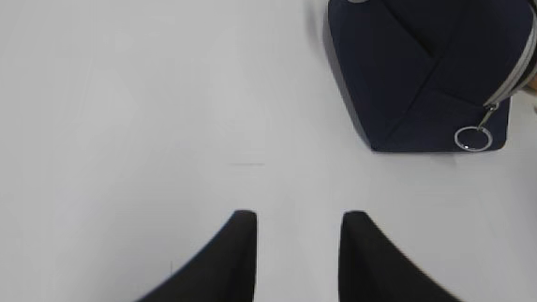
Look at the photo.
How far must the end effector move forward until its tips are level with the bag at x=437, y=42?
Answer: 0.246 m
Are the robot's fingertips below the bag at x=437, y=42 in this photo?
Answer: Yes
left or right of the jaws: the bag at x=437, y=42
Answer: Right
